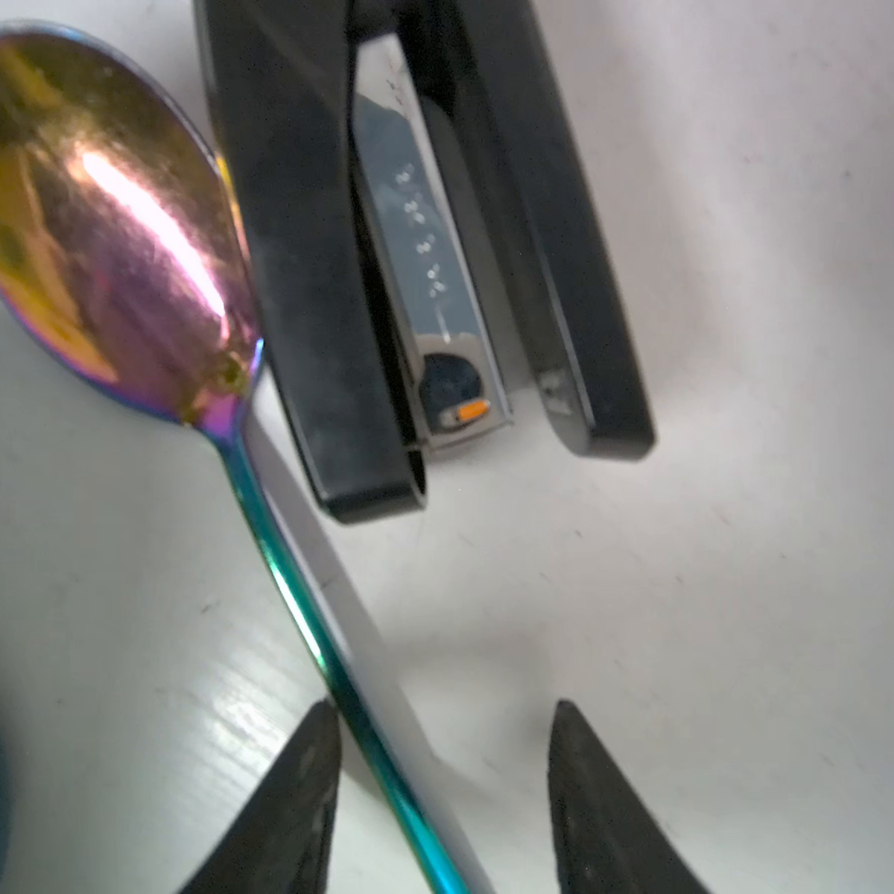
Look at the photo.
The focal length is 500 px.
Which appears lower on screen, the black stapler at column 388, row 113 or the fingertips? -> The fingertips.
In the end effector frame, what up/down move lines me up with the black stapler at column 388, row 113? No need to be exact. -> Up: 4 inches.
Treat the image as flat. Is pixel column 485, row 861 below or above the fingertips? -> Below.
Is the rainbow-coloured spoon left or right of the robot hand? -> Left.
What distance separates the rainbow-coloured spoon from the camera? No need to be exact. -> 3 inches.
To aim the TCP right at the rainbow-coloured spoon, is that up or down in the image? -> Up.
